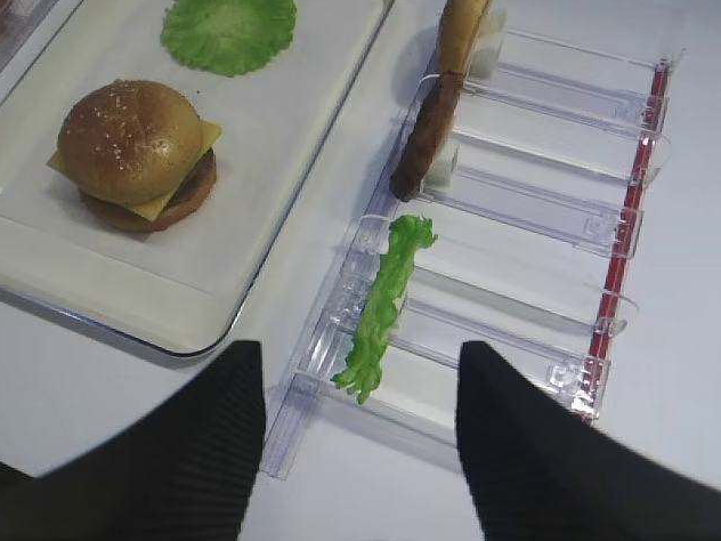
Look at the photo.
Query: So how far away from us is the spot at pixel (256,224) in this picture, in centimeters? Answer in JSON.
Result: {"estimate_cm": 40.7}
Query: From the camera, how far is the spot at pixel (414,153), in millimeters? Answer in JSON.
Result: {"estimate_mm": 334}
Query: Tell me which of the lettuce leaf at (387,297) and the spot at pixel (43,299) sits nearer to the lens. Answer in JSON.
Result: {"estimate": "lettuce leaf at (387,297)"}
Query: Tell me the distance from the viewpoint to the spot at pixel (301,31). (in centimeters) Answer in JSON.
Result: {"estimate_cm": 47.7}
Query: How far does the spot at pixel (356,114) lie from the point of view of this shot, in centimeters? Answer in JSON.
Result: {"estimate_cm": 44.4}
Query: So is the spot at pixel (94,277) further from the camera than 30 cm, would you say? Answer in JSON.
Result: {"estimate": true}
